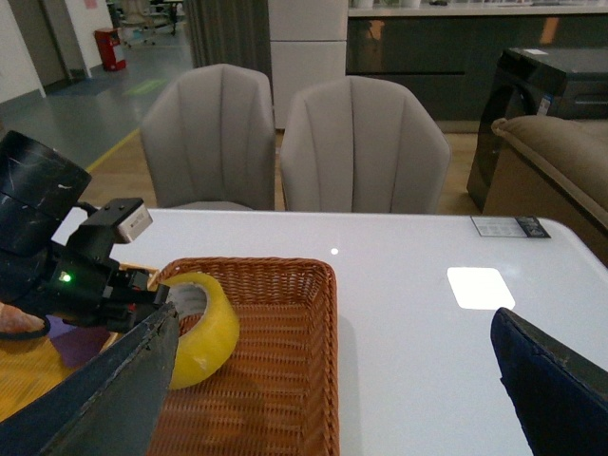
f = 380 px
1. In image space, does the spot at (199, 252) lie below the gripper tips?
no
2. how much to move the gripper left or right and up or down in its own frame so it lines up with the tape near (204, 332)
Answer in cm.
left: 10.5 cm; down: 19.9 cm
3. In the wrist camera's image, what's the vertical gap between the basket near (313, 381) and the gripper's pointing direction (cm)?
down: 28.8 cm
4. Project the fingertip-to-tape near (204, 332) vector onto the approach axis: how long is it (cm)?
19.3 cm
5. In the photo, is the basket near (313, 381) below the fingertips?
yes
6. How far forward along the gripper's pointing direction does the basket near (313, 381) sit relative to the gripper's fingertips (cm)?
20.8 cm
